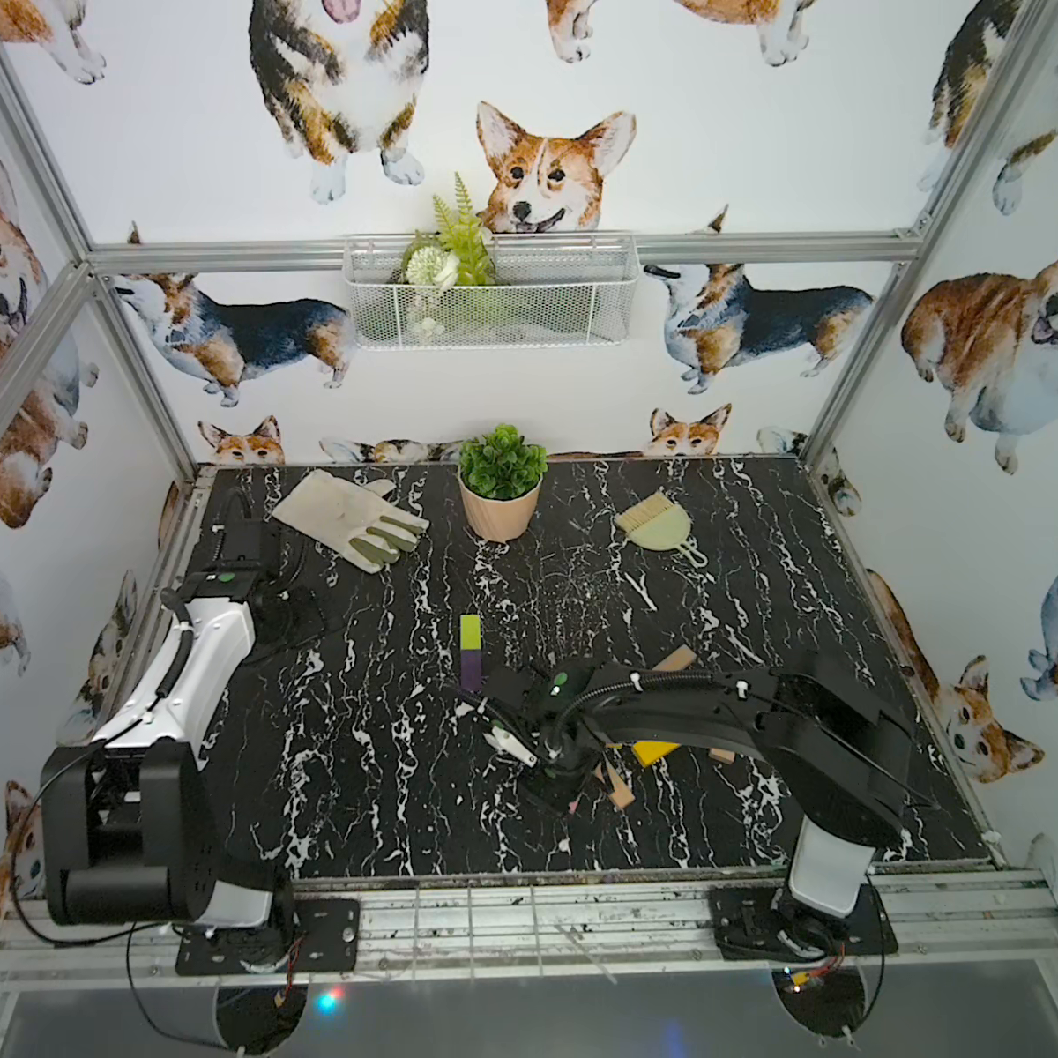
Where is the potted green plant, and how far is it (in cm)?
(501, 474), 103.6 cm
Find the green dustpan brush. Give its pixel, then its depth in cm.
(661, 524), 114.5 cm
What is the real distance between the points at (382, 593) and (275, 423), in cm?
39.2
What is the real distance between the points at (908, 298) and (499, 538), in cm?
72.4
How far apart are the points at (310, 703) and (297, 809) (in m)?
0.147
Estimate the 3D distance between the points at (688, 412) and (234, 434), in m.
0.838
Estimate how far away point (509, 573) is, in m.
1.088
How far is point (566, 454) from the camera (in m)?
1.275
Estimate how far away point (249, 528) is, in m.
0.712
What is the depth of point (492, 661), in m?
0.978
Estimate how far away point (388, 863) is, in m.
0.812
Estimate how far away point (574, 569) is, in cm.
109.0
